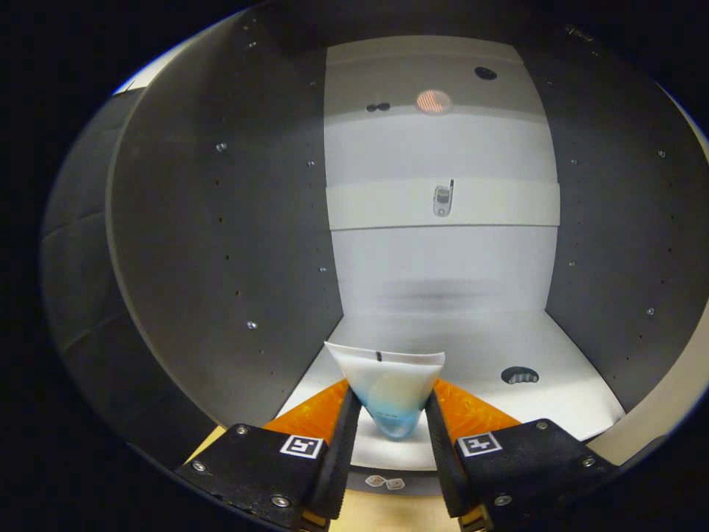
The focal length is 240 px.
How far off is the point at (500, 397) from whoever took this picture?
About 167 mm
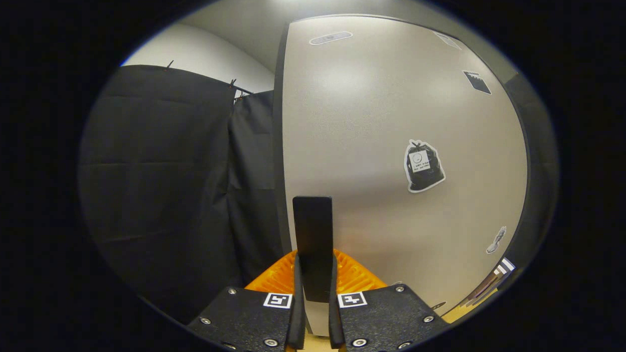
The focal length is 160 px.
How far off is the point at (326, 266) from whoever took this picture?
About 120 mm
